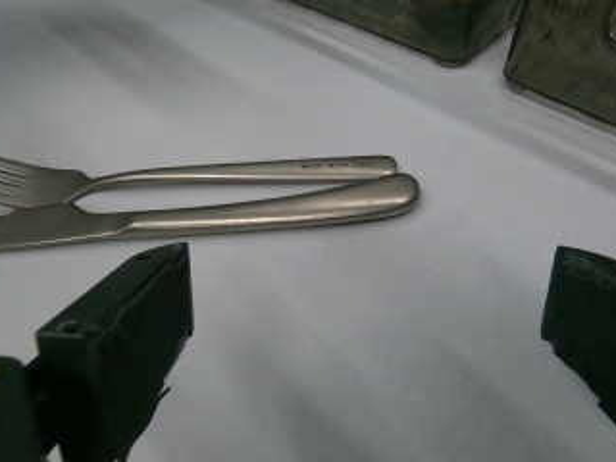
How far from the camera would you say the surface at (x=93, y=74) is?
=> approx. 24.1 centimeters
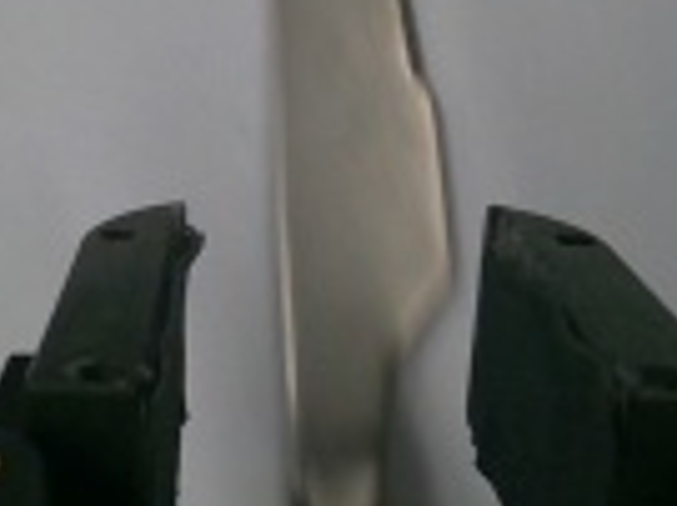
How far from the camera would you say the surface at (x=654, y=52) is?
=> approx. 14.4 centimeters
